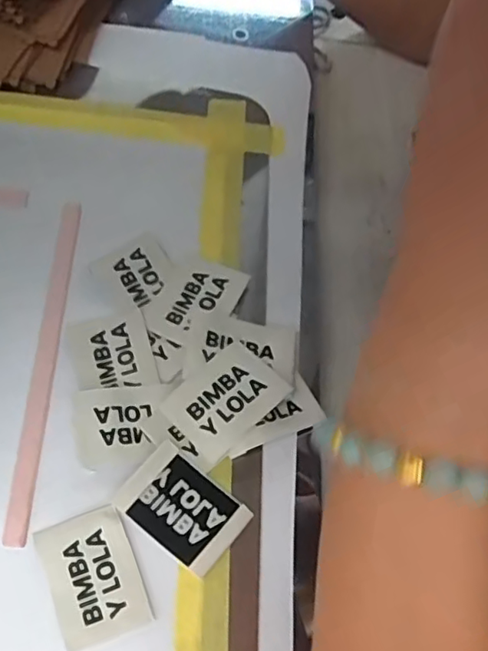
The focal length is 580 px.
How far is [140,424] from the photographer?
11.28 inches

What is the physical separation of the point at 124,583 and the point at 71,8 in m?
0.358

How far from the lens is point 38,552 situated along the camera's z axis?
24.9 cm

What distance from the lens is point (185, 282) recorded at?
33.3 centimetres

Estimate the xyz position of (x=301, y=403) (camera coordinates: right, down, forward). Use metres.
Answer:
(0.030, 0.042, 0.307)

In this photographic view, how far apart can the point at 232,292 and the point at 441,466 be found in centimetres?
21.9

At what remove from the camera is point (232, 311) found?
32.6 centimetres

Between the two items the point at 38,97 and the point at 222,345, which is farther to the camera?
the point at 38,97

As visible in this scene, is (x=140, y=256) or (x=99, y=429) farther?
(x=140, y=256)

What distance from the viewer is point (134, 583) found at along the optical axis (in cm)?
24.8

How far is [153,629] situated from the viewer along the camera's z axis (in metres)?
0.239

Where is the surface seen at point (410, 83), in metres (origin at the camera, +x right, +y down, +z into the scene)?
(0.115, -0.164, 0.464)

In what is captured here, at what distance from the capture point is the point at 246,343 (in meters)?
0.318

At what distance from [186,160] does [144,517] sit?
8.98 inches

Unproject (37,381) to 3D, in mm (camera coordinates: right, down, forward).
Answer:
(-107, 30, 294)

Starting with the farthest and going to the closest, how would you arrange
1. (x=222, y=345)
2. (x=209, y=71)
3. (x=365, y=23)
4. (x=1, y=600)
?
1. (x=365, y=23)
2. (x=209, y=71)
3. (x=222, y=345)
4. (x=1, y=600)

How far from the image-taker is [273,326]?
328 mm

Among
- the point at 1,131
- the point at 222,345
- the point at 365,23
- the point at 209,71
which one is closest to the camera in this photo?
the point at 222,345

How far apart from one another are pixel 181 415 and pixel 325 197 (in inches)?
7.43

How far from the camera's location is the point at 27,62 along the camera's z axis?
15.42 inches

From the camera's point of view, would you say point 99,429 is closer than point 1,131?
Yes

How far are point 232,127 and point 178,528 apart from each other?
26.0 centimetres

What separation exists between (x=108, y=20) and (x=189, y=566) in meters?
0.368
